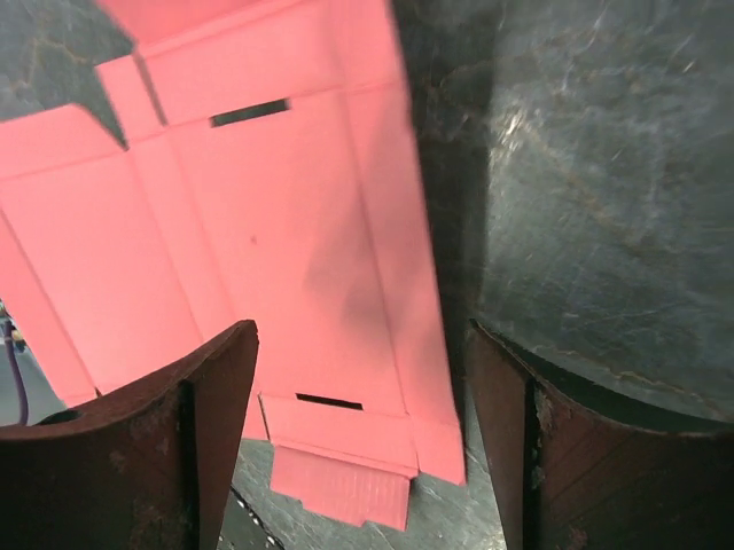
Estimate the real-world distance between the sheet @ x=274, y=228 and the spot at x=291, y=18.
Roughly 0.071 m.

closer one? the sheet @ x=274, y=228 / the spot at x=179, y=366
The spot at x=179, y=366 is in front.

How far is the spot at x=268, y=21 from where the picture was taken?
I'd estimate 0.138 m.

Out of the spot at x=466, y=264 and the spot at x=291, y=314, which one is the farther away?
My answer is the spot at x=291, y=314.

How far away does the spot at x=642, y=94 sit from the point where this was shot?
I'd say 0.119 m.

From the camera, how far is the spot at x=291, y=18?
Around 0.135 m.

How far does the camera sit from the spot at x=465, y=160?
Roughly 0.151 m.

